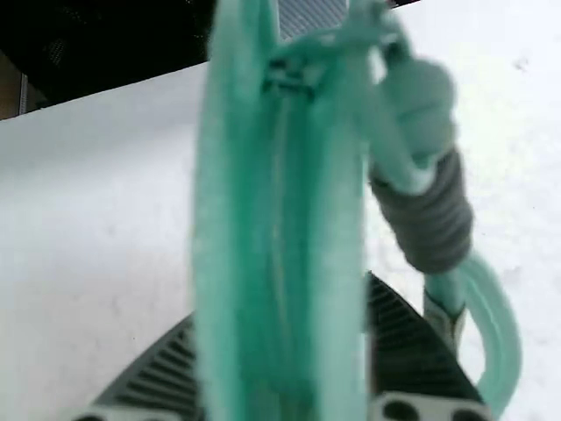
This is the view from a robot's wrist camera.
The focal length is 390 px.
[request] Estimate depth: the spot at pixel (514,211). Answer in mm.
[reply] 288 millimetres
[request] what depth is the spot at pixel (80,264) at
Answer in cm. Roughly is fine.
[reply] 29 centimetres
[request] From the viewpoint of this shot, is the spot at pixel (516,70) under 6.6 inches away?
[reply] nope
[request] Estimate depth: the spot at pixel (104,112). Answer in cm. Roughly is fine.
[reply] 40 centimetres
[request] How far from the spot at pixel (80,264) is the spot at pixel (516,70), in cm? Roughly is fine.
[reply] 43 centimetres
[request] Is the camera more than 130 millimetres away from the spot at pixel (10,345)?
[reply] yep
